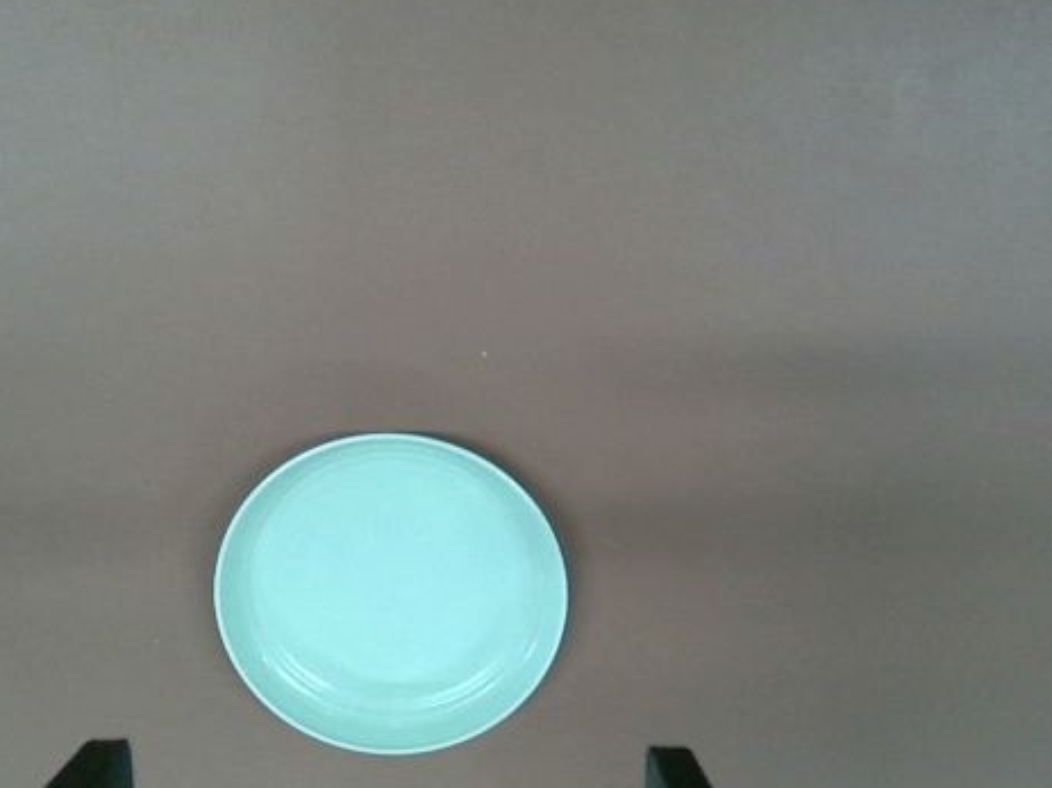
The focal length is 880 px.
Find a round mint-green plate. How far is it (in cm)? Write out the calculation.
Pixel: (391, 584)
Opposite edges: (214, 593), (566, 593)
Span in pixels = 566 − 214 = 352 px
Real span ≈ 19.9 cm
Depth = focal length × real span / span in pixels = 880 × 19.9 / 352 = 49.8 cm
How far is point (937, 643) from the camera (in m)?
0.53
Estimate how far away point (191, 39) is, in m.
0.44
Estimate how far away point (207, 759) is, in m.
0.56
